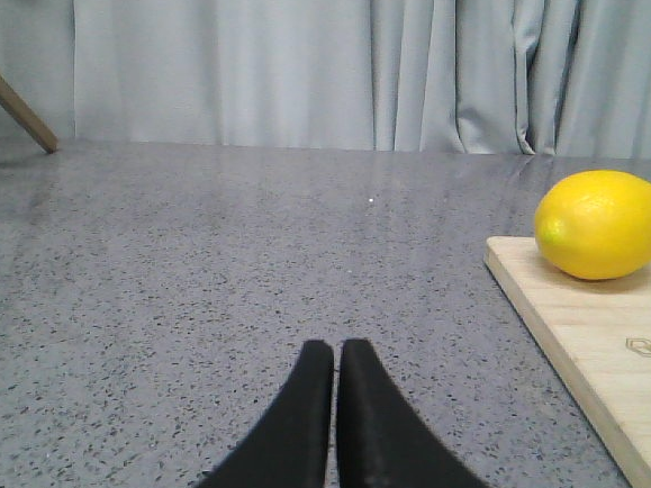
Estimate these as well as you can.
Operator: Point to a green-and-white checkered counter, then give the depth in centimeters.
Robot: The camera can't see the green-and-white checkered counter from here.
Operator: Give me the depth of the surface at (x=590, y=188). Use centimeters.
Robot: That's 31.6 cm.
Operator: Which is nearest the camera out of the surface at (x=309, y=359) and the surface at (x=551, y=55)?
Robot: The nearer one is the surface at (x=309, y=359).
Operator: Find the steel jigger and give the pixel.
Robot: I can't see the steel jigger here.
